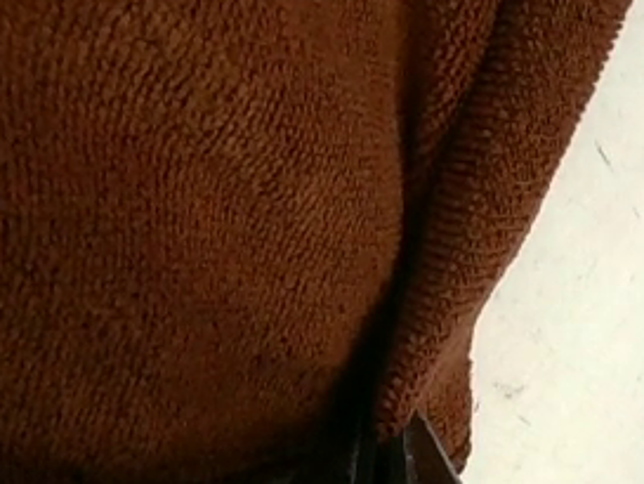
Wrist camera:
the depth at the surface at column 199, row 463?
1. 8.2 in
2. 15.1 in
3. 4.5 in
3
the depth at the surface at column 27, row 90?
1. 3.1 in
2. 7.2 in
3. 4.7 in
1
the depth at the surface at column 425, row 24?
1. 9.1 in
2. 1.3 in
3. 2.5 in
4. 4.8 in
4
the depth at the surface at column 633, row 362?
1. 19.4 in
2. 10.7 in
2
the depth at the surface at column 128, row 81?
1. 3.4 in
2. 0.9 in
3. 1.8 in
1
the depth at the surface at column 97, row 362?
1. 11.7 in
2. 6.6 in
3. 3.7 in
3
